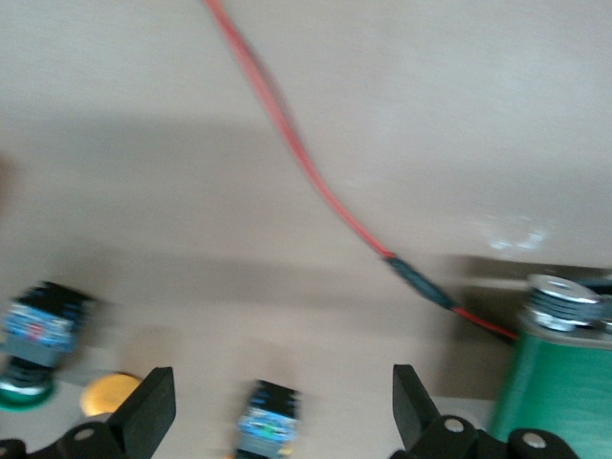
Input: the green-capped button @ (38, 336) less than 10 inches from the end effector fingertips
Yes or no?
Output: Yes
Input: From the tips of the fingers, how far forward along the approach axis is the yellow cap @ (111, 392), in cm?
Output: 8.4
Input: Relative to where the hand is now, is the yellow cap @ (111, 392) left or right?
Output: left
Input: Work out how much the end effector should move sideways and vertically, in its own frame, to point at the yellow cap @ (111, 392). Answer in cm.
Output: 12.6 left, 5.5 down
